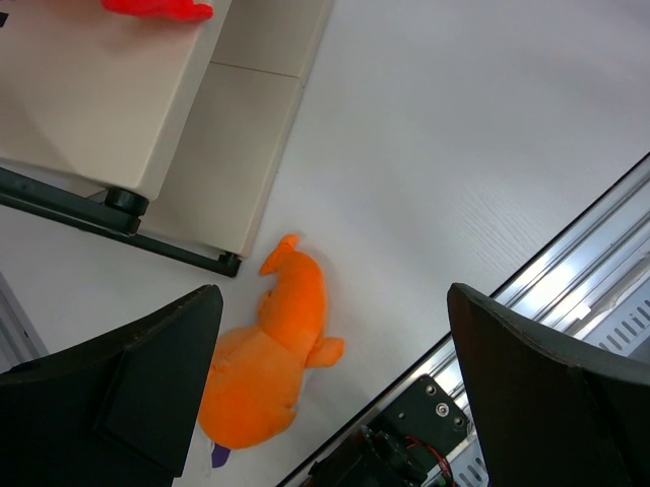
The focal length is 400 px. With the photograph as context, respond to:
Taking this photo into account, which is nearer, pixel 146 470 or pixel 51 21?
pixel 146 470

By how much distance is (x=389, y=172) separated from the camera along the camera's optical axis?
473mm

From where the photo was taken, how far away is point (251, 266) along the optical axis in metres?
0.47

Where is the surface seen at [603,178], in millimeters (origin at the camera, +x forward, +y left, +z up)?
(446, -311, 75)

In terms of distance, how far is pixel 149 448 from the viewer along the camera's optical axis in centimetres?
9.4

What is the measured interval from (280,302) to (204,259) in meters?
0.11

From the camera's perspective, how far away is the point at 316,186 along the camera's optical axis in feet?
1.57

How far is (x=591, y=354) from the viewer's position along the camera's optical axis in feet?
0.27

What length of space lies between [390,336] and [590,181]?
0.29 m

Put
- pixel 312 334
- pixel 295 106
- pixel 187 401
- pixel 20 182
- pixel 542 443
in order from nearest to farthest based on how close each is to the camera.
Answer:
1. pixel 542 443
2. pixel 187 401
3. pixel 20 182
4. pixel 312 334
5. pixel 295 106

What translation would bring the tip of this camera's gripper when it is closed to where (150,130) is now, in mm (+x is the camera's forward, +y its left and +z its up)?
(105, 117, 93)

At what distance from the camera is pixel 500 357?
10.2 cm

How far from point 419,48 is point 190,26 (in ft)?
1.09

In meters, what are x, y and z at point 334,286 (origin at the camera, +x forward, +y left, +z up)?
(0.451, -0.005, -0.048)

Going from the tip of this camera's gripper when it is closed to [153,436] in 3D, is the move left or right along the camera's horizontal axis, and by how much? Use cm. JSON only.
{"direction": "left", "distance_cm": 4.4}

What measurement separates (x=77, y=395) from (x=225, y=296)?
0.40m

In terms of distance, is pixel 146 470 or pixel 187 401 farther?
pixel 187 401

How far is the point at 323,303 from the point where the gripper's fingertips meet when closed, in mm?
253

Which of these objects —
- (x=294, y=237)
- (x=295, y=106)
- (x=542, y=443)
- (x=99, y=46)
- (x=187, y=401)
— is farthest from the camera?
(x=295, y=106)

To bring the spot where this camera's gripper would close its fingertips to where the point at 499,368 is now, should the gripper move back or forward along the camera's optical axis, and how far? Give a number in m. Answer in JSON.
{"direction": "back", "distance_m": 0.046}

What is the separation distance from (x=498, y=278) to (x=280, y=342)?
24.5 cm

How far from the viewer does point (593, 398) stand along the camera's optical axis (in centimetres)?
6.5

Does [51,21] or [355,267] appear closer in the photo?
[51,21]

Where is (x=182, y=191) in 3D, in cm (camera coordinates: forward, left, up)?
(46.9, 17.5, 6.3)

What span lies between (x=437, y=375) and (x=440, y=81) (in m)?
0.35

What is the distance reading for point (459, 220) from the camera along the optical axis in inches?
17.80

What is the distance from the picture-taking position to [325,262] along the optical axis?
0.46 metres
